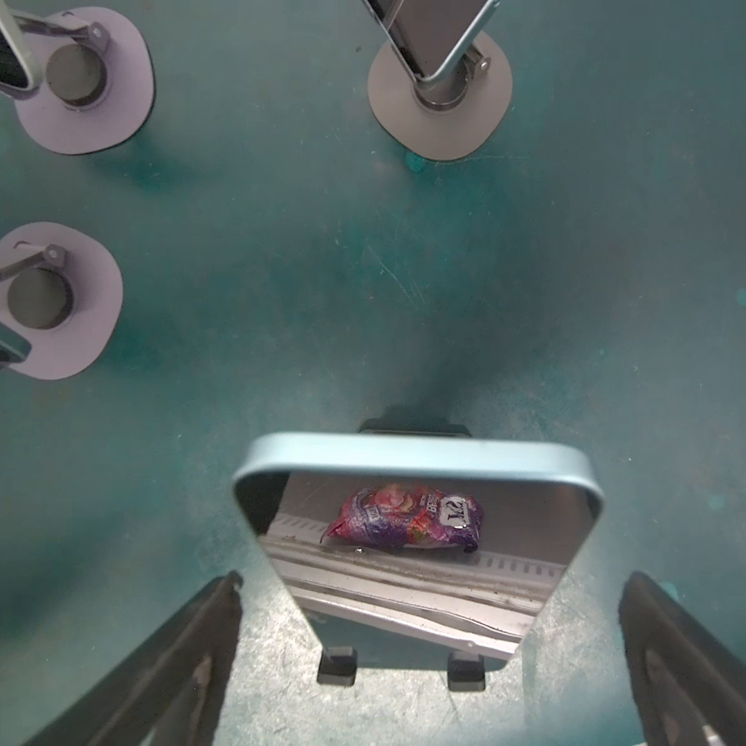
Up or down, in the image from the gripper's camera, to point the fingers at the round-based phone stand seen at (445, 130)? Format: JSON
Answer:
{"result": "up"}
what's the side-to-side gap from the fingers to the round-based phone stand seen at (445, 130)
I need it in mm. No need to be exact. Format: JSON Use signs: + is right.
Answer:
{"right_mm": 10}
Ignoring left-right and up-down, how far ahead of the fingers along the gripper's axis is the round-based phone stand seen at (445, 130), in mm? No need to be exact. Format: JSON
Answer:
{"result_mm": 224}
